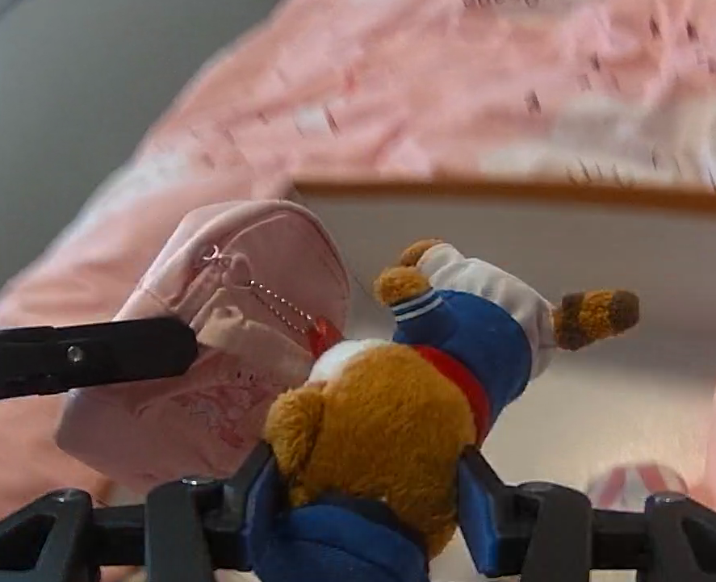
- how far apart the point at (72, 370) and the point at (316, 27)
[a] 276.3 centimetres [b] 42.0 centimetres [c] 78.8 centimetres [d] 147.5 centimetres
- c
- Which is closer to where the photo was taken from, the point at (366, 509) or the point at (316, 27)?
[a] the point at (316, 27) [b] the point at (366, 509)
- b
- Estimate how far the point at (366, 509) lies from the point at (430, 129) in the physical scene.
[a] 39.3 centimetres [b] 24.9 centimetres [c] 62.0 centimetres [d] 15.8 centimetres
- a
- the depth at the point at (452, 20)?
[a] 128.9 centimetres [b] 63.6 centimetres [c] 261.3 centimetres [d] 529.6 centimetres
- b
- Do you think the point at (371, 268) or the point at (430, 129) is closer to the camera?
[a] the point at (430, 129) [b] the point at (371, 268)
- b
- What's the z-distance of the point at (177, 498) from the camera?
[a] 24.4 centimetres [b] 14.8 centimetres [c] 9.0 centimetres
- c
